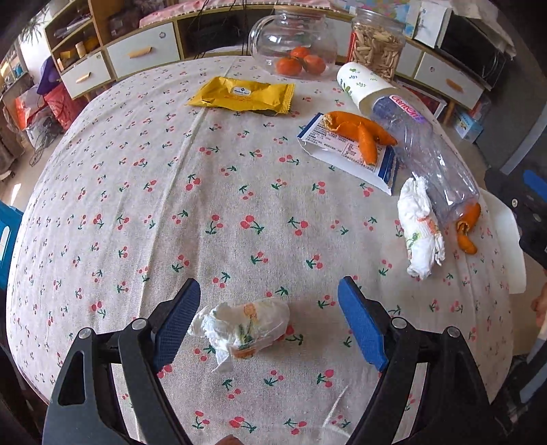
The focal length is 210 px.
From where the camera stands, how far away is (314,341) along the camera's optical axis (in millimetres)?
124

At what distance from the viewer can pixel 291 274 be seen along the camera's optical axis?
0.480 feet

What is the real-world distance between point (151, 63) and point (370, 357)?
43.29 inches

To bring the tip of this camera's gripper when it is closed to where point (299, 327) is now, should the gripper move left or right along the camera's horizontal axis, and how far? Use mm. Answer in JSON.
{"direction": "right", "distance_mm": 20}

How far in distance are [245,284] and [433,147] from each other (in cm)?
20.1

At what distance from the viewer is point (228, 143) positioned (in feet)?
0.659

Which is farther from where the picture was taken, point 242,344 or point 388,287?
point 388,287

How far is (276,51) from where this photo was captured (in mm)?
242

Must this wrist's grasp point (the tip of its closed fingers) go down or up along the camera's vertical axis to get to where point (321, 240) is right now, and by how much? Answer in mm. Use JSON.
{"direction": "up", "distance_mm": 24}

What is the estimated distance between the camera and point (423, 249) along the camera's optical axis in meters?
0.128

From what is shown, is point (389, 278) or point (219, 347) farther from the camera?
point (389, 278)

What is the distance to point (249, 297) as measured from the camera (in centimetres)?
13.8

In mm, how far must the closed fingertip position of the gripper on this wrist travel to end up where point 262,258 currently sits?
24

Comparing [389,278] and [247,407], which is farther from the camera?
[389,278]

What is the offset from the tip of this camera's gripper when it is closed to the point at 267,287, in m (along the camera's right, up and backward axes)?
(-0.001, -0.007, -0.011)

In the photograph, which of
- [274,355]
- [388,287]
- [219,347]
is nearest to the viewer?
[219,347]

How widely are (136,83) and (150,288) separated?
1.383 ft

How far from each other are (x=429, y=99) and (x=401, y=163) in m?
1.036

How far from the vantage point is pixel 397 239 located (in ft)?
0.517

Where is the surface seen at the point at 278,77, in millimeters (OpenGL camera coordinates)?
(15, 235, -273)

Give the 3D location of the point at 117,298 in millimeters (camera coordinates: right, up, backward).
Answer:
(-122, -57, -129)

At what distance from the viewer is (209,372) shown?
0.111 metres

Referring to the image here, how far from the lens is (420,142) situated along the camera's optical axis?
0.149 metres

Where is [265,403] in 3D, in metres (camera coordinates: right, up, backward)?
(-0.002, -0.116, -0.102)

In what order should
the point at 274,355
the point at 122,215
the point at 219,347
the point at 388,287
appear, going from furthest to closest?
the point at 122,215, the point at 388,287, the point at 274,355, the point at 219,347

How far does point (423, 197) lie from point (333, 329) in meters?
0.131

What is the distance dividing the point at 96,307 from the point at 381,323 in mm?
201
